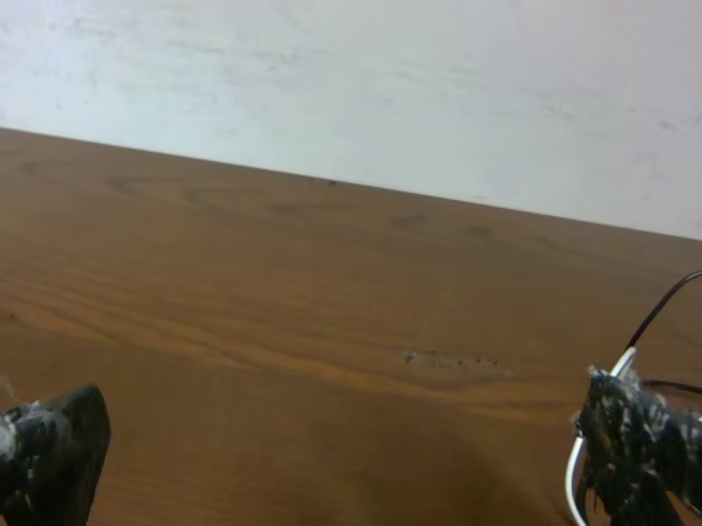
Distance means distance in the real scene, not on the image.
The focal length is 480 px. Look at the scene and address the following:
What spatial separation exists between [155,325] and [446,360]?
21.9 cm

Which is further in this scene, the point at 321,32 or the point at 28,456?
the point at 321,32

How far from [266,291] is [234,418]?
13.3cm

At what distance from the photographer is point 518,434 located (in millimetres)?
309

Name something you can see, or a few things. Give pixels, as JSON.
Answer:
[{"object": "white cable", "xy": [569, 479]}]

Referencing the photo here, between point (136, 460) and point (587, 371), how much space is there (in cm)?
31.9

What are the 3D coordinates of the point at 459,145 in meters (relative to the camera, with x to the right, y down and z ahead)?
(0.126, -0.137, 0.557)

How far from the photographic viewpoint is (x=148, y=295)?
1.226ft

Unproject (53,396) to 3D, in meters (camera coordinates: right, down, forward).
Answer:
(-0.183, 0.082, 0.283)

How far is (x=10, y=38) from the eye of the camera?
562mm

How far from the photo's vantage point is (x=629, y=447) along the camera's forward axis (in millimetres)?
81

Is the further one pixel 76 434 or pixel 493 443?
pixel 493 443

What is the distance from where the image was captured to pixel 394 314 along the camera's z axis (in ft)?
1.299

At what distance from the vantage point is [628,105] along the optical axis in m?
0.517

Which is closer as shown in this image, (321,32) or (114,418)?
(114,418)

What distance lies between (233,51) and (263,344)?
0.364 metres

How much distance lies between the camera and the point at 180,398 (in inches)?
11.61

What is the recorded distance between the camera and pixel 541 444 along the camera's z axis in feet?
0.995
